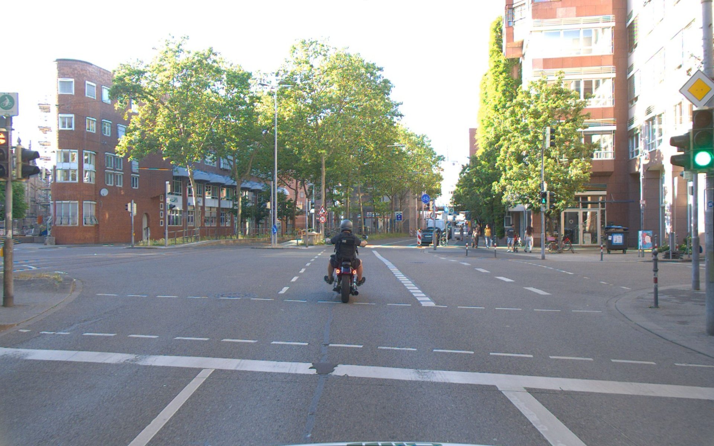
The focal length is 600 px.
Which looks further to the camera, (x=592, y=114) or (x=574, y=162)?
(x=592, y=114)

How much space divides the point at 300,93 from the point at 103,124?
914 inches

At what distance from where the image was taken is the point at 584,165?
3551 cm

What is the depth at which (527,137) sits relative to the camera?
124ft

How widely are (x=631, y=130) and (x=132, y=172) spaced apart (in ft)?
172

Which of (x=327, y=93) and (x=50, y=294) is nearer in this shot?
(x=50, y=294)

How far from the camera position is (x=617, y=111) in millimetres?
42992

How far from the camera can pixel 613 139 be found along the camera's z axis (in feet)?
140

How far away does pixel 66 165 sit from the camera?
195ft

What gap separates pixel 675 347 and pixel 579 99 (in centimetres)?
3768

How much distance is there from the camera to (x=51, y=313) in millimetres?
10326

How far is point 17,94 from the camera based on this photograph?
10.9 meters

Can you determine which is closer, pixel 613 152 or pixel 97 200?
pixel 613 152

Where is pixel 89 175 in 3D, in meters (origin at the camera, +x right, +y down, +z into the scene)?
(-30.91, -4.76, 67.86)

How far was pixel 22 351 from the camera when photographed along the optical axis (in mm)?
7315

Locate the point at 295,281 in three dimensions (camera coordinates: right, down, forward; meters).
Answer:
(-1.82, 1.59, 16.10)

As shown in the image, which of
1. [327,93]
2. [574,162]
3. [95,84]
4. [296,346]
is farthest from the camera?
[95,84]

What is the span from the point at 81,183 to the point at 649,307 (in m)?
59.6

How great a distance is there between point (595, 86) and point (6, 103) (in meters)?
42.2

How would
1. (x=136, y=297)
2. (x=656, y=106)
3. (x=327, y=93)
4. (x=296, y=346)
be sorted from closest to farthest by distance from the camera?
(x=296, y=346), (x=136, y=297), (x=656, y=106), (x=327, y=93)

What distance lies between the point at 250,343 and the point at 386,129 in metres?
50.7

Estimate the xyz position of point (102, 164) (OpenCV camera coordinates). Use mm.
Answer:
(-27397, -5488, 63130)

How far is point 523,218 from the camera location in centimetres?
5157
